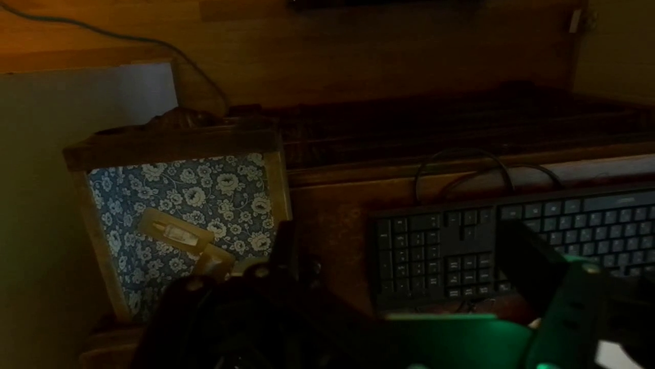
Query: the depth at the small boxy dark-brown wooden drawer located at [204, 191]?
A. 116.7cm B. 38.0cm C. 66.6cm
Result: B
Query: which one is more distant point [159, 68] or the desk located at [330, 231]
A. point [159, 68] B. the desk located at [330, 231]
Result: A
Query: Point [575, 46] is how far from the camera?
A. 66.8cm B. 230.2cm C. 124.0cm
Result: C
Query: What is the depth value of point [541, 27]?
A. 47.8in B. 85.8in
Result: A
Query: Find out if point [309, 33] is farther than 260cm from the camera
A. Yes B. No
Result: B
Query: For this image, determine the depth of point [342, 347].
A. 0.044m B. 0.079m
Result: B
